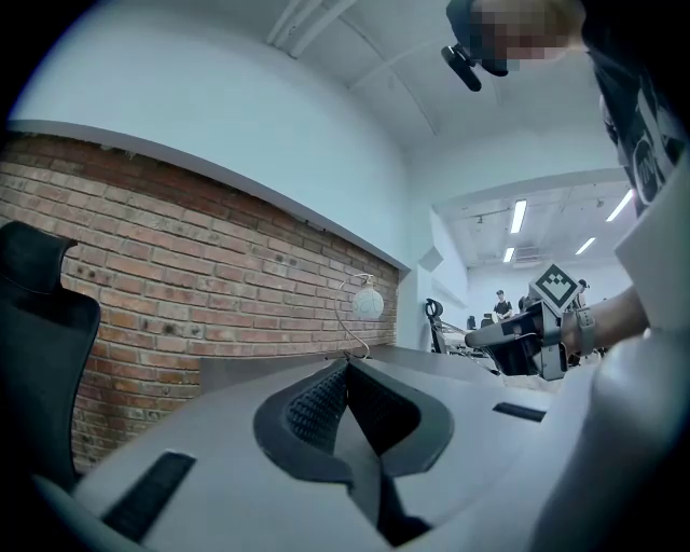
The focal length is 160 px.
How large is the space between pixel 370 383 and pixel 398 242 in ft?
4.461

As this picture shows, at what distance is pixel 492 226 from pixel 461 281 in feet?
5.797

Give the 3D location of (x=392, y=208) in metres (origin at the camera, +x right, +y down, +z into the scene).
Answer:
(0.415, -0.597, 1.328)

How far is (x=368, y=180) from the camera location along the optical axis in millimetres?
1101

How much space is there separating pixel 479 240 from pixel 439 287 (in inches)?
108.26

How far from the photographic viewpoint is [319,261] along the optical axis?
2.926 ft

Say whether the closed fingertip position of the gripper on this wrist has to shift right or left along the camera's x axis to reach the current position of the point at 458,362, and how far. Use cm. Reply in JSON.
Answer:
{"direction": "right", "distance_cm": 61.0}

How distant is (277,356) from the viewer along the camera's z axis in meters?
0.658

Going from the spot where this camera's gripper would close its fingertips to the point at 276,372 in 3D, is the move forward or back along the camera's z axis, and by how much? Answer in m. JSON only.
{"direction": "forward", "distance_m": 0.375}

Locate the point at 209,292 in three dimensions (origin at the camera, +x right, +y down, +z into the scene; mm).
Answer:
(-506, 59, 502)

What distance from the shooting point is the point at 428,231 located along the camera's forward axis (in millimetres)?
1399

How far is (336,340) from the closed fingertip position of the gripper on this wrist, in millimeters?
873

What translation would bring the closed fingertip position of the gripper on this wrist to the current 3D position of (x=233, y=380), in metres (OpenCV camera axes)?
(-0.330, 0.244, 0.256)

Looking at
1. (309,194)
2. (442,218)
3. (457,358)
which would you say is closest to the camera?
(309,194)

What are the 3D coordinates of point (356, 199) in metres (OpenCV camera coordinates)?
(0.068, -0.486, 0.967)

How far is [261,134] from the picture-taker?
54.2 cm

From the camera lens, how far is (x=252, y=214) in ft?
2.105

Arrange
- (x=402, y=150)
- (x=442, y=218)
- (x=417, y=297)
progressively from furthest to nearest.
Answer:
(x=442, y=218)
(x=402, y=150)
(x=417, y=297)

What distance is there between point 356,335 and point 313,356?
37.2cm

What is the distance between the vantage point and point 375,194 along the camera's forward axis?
1.151 m

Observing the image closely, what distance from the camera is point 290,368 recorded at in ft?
1.801

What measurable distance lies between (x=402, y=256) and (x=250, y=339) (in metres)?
1.247

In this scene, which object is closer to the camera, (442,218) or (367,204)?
(367,204)

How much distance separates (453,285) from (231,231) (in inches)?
148.68

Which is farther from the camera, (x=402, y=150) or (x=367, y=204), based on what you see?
(x=402, y=150)

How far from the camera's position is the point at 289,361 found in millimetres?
625

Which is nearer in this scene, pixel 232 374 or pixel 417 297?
pixel 232 374
